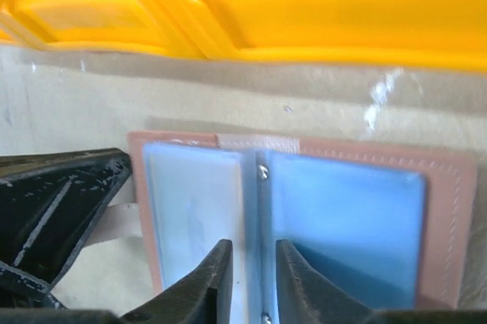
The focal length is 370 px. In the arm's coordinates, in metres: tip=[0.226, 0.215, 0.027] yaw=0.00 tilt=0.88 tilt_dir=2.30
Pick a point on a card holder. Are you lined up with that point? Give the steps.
Card holder: pixel (252, 196)
Where the gripper would land if it went straight down: (273, 238)
Error right in the image: about -0.010 m
Error up in the image: about 0.017 m
Image right, in the arm's axes = (cos(yaw), sin(yaw)) = (cos(0.00), sin(0.00)) = (1.000, 0.000)
Image up, in the arm's axes = (-sin(yaw), cos(yaw)) = (0.000, 1.000)
Move = error right * image right + error up * image up = -0.010 * (1.000, 0.000) + 0.017 * (0.000, 1.000) = (-0.010, 0.017) m
New position = tip + move = (0.226, 0.215) + (-0.010, 0.017) = (0.216, 0.232) m
Distance to move = sqrt((-0.010)^2 + 0.017^2) = 0.01972 m
Lined up (within 0.02 m)? 0.01972 < 0.02, so yes
